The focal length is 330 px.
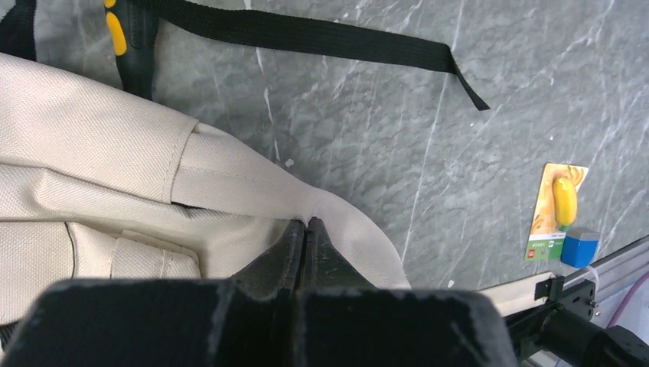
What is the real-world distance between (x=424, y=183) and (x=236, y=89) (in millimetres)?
204

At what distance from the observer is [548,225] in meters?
0.431

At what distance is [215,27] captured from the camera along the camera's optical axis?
22.5 centimetres

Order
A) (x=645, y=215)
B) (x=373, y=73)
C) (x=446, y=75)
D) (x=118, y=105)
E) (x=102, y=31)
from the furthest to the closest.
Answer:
(x=645, y=215), (x=446, y=75), (x=373, y=73), (x=102, y=31), (x=118, y=105)

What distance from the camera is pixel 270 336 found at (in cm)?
5.1

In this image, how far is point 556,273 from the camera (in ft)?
1.515

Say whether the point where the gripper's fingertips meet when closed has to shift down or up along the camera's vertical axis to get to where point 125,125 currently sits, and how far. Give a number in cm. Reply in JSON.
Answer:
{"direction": "up", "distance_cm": 4.9}

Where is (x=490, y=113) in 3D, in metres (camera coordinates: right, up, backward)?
(0.180, 0.078, -0.355)

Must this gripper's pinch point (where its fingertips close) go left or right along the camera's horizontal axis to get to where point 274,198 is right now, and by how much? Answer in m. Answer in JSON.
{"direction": "left", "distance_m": 0.021}

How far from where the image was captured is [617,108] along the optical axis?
0.443 meters

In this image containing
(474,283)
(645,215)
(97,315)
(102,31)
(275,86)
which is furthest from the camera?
(645,215)

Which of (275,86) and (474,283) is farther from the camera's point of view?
(474,283)

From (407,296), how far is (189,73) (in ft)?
0.807

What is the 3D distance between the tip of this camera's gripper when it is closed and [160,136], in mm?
92

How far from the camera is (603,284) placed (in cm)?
51.8

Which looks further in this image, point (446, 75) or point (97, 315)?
point (446, 75)

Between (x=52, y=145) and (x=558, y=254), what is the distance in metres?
0.558

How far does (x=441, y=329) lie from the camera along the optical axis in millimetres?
31

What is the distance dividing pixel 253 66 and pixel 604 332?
0.495 metres

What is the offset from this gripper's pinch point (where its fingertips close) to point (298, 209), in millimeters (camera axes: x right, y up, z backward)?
(-7, 4, -32)

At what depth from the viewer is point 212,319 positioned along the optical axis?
3.2 cm

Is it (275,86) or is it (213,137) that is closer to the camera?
(213,137)

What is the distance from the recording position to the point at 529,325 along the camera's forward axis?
0.442m

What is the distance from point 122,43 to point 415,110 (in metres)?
0.242

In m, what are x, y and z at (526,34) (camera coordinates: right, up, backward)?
(0.219, 0.163, -0.353)

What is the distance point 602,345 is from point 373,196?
34.0 centimetres

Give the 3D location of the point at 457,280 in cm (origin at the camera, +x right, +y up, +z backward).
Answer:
(15.7, -11.2, -38.6)
